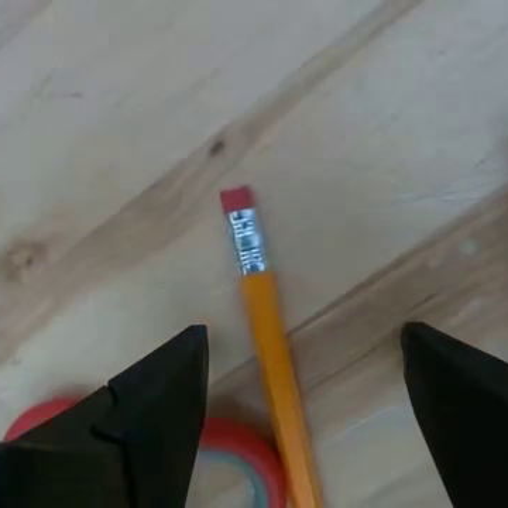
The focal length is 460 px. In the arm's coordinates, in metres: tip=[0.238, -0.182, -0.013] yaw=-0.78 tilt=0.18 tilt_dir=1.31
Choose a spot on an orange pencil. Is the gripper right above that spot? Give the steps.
Orange pencil: at (267, 339)
Where the gripper would land: (301, 335)
Gap right in the picture: about -0.008 m
Gap up in the picture: about 0.001 m
Picture right, in the arm's axes = (cos(yaw), sin(yaw)) = (cos(-0.78), sin(-0.78)) = (0.711, -0.703)
Picture up, in the arm's axes = (-sin(yaw), cos(yaw)) = (0.703, 0.711)
Move = gap right * picture right + gap up * picture up = -0.008 * (0.711, -0.703) + 0.001 * (0.703, 0.711) = (-0.005, 0.006) m
Goal = tip + move = (0.238, -0.182) + (-0.005, 0.006) = (0.233, -0.176) m
Distance to move = sqrt((-0.005)^2 + 0.006^2) = 0.008 m
Lined up (within 0.02 m)? 0.008 < 0.02, so yes
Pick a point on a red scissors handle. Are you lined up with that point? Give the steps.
Red scissors handle: at (226, 440)
Where the gripper would land: (301, 335)
Gap right in the picture: about -0.018 m
Gap up in the picture: about -0.025 m
Picture right, in the arm's axes = (cos(yaw), sin(yaw)) = (cos(-0.78), sin(-0.78)) = (0.711, -0.703)
Picture up, in the arm's axes = (-sin(yaw), cos(yaw)) = (0.703, 0.711)
Move = gap right * picture right + gap up * picture up = -0.018 * (0.711, -0.703) + (-0.025) * (0.703, 0.711) = (-0.030, -0.005) m
Goal = tip + move = (0.238, -0.182) + (-0.030, -0.005) = (0.208, -0.187) m
Distance to move = sqrt((-0.030)^2 + (-0.005)^2) = 0.030 m
Lined up (within 0.02 m)? 0.030 >= 0.02, so no
